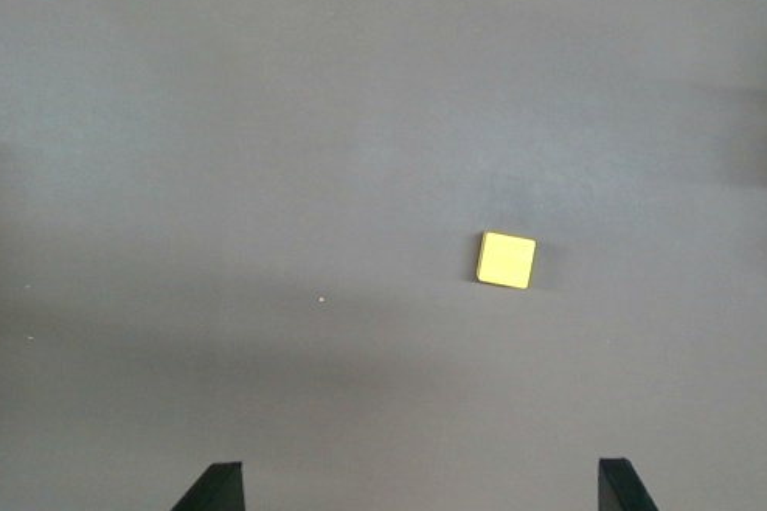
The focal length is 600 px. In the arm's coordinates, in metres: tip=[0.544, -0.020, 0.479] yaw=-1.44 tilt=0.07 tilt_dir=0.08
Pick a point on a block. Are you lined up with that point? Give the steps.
Block: pixel (506, 260)
Where the gripper would land: (446, 288)
Error right in the picture ~ 0.061 m
Error up in the picture ~ 0.031 m
Picture right, in the arm's axes = (cos(yaw), sin(yaw)) = (cos(-1.44), sin(-1.44)) = (0.130, -0.991)
Picture up, in the arm's axes = (-sin(yaw), cos(yaw)) = (0.991, 0.130)
Move = error right * picture right + error up * picture up = 0.061 * (0.130, -0.991) + 0.031 * (0.991, 0.130) = (0.039, -0.056) m
Target = tip + move = (0.544, -0.020) + (0.039, -0.056) = (0.583, -0.076) m
Length of the move = sqrt(0.039**2 + (-0.056)**2) = 0.068 m
Lined up (within 0.02 m)? 0.068 >= 0.02, so no
